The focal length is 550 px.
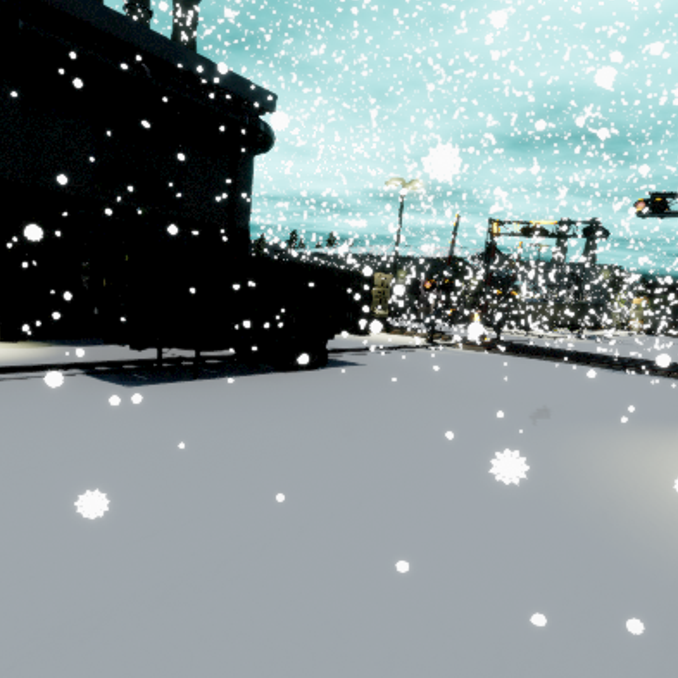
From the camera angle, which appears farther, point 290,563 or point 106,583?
point 290,563

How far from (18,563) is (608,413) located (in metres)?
15.8

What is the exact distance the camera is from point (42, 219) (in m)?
18.8

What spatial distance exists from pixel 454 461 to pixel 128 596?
645 cm

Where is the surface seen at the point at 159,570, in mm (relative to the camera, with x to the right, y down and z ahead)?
(-1701, 2204, 4964)

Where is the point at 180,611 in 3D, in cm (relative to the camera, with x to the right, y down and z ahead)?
(-133, 229, 433)

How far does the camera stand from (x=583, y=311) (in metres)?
69.3

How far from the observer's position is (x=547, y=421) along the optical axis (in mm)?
14063

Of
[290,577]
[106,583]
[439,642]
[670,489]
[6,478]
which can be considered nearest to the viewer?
[439,642]

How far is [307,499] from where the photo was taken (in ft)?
23.5

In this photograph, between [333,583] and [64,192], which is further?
[64,192]

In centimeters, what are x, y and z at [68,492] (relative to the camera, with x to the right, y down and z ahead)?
(-338, 194, 665)

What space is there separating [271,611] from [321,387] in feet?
38.5

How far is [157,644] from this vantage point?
3894 millimetres

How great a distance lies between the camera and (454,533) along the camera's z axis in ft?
21.2

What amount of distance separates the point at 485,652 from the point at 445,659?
0.38 metres

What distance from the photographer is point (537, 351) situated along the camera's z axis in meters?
35.6

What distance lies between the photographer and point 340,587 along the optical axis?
496 cm

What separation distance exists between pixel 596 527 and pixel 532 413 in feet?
26.9

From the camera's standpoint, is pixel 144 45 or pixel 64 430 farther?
pixel 144 45

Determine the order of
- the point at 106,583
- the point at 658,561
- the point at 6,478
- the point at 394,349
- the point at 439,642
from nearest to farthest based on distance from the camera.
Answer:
the point at 439,642 < the point at 106,583 < the point at 658,561 < the point at 6,478 < the point at 394,349

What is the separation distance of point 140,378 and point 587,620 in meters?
12.8

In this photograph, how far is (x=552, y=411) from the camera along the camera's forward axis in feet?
51.4
